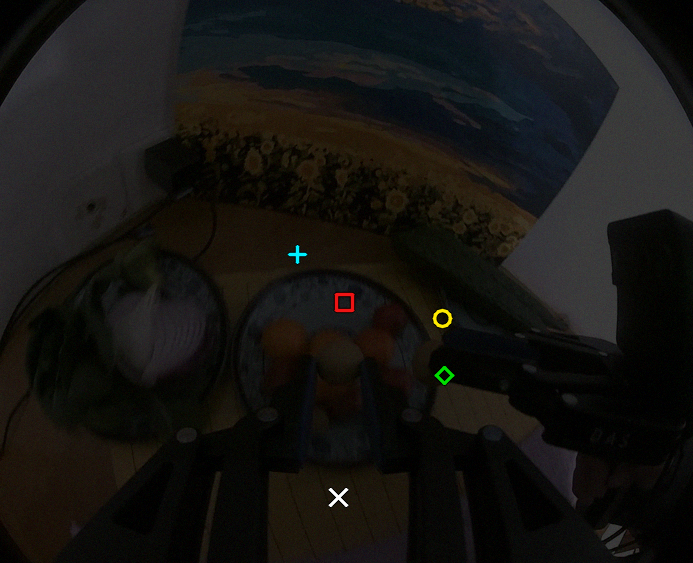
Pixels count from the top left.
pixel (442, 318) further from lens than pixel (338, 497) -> yes
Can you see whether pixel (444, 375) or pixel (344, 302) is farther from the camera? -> pixel (344, 302)
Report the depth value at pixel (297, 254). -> around 28.5cm
